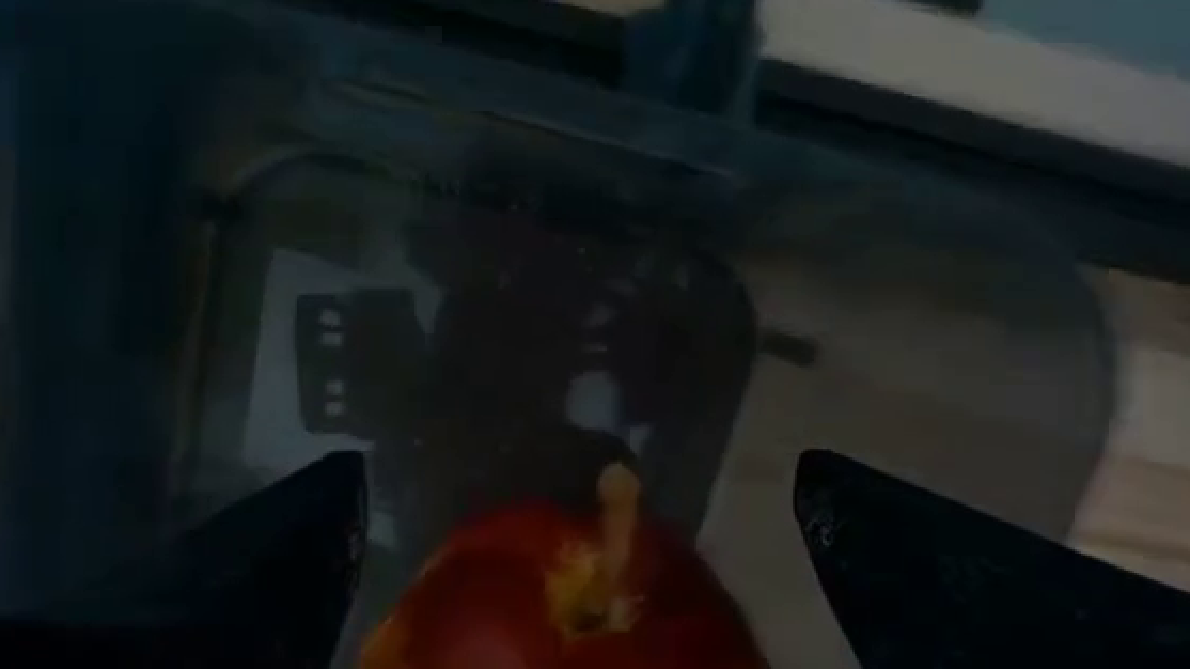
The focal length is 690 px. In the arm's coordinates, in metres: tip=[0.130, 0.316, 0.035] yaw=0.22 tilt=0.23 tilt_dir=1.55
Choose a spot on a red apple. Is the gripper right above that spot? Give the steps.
Red apple: pixel (560, 627)
Where the gripper would land: (566, 423)
Offset right in the picture ~ -0.006 m
Offset up in the picture ~ -0.015 m
Picture right, in the arm's axes = (cos(yaw), sin(yaw)) = (cos(0.22), sin(0.22)) = (0.976, 0.218)
Picture up, in the arm's axes = (-sin(yaw), cos(yaw)) = (-0.218, 0.976)
Move = offset right * picture right + offset up * picture up = -0.006 * (0.976, 0.218) + (-0.015) * (-0.218, 0.976) = (-0.003, -0.016) m
Target = tip + move = (0.130, 0.316) + (-0.003, -0.016) = (0.127, 0.300) m
Distance to move = sqrt((-0.003)**2 + (-0.016)**2) = 0.016 m
Lined up (within 0.02 m)? 0.016 < 0.02, so yes
